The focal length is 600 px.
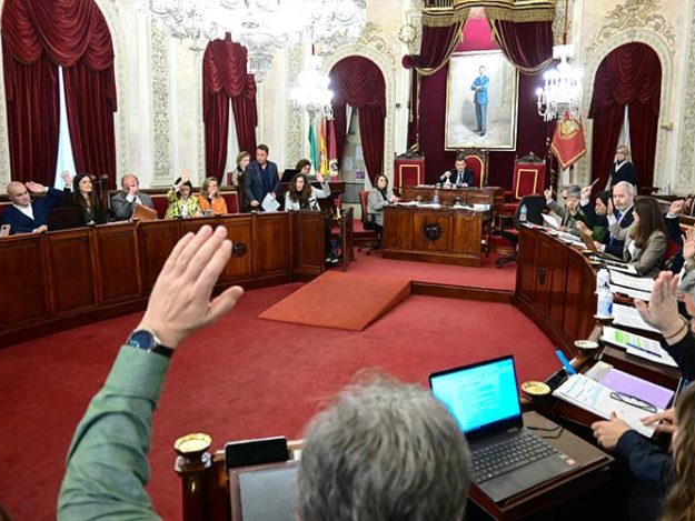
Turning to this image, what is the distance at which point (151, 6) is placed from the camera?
5.19 metres

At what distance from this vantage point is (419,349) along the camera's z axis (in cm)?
528

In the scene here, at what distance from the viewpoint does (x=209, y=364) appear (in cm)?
484

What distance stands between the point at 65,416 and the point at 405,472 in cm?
368

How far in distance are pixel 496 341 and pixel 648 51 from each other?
6.70 meters

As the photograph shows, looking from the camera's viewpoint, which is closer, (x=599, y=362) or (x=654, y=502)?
(x=654, y=502)

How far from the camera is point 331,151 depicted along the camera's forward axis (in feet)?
41.3

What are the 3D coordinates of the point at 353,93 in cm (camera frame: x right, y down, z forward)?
(11, -324, 1171)

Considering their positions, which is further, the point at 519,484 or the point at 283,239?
the point at 283,239

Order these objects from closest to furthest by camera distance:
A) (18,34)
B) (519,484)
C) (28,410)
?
(519,484) < (28,410) < (18,34)

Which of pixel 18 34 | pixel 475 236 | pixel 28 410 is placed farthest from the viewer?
pixel 475 236

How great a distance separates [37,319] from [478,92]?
27.9 feet

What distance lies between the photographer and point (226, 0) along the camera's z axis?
5.23 metres

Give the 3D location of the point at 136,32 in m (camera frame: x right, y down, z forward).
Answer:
(-2.91, -3.15, 8.41)

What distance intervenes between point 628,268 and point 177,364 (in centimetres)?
361

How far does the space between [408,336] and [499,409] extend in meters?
3.51

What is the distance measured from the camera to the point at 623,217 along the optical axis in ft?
17.9

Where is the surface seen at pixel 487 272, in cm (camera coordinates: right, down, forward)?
(190, 17, 813)

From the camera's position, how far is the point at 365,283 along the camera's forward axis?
716 centimetres

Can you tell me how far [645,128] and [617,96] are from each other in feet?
2.29

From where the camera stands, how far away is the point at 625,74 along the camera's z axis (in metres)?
9.75

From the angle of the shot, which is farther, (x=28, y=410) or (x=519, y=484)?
(x=28, y=410)

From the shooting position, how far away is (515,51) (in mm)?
10417
